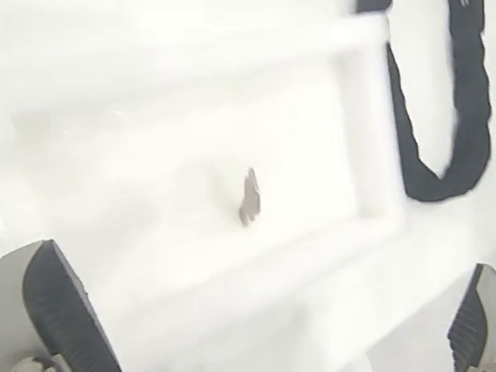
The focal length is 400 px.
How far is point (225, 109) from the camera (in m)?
0.25
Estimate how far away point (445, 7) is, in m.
0.36
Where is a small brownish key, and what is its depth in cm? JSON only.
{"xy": [248, 199], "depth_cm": 26.2}
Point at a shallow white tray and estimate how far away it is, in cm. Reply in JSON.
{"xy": [364, 75], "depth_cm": 28.7}
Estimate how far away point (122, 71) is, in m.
0.22
